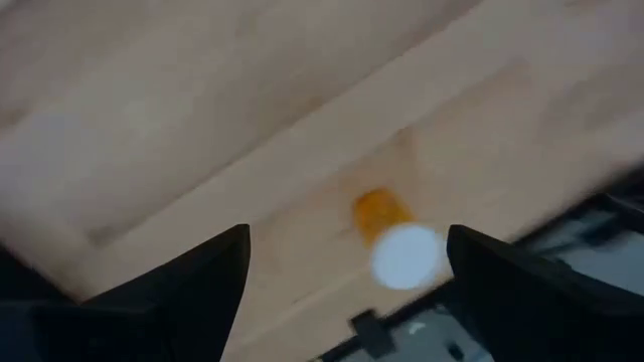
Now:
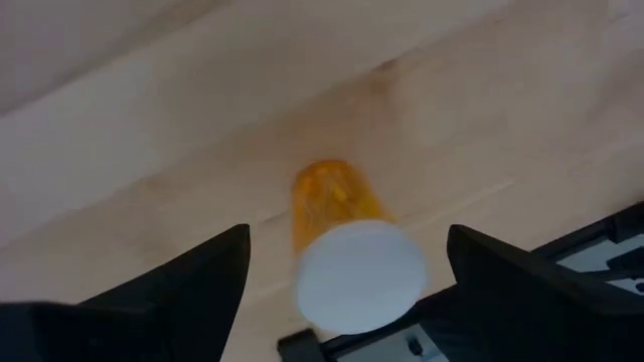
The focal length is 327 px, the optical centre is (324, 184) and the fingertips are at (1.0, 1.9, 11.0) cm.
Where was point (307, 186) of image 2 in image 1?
[363, 208]
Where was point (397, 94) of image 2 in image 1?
[414, 147]
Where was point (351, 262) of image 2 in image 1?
[399, 247]
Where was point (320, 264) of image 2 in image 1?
[384, 250]
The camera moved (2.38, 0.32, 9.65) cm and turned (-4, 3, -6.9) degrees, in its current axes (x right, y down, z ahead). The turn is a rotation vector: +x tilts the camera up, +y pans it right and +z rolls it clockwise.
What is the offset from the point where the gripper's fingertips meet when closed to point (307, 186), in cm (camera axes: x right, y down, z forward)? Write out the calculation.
Match in image 1: (363, 208)
Lens distortion: small
Corrected for the turn = (363, 208) rotated by (4, -3, 6.9) degrees = (344, 189)
Shift in x = 344 - 307 = 37 px
Pixels from centre = 344 - 324 = 20 px
Depth = (focal length * move right - pixels from centre * move ahead) / shift = (327 * 2.38 - 20 * 9.65) / 37 = (778.26 - 193) / 37 = 585.26 / 37 = 15.8 cm
Right of the camera = (x - centre x) * depth / focal length = (307 - 324) * 15.8 / 327 = -0.8 cm
Down from the camera = (y - centre y) * depth / focal length = (186 - 184) * 15.8 / 327 = 0.1 cm
From the fingertips = (right, down, depth) - fingertips = (-0.8, 0.1, 15.8) - (1.0, 1.9, 11.0) = (-1.8, -1.8, 4.8) cm
Would the fingertips close on that exact spot? no
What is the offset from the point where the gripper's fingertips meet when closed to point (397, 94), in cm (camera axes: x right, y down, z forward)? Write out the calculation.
Match in image 1: (414, 147)
Lens distortion: small
Corrected for the turn = (414, 147) rotated by (4, -3, 6.9) degrees = (402, 134)
Shift in y = 134 - 94 = 40 px
Pixels from centre = 134 - 184 = -50 px
Depth = (focal length * move down - pixels from centre * move ahead) / shift = (327 * 0.32 - (-50) * 9.65) / 40 = (104.64 - (-482.5)) / 40 = 587.14 / 40 = 14.7 cm
Right of the camera = (x - centre x) * depth / focal length = (397 - 324) * 14.7 / 327 = 3.3 cm
Down from the camera = (y - centre y) * depth / focal length = (94 - 184) * 14.7 / 327 = -4.0 cm
From the fingertips = (right, down, depth) - fingertips = (3.3, -4.0, 14.7) - (1.0, 1.9, 11.0) = (2.3, -5.9, 3.7) cm
Would the fingertips close on that exact spot? no
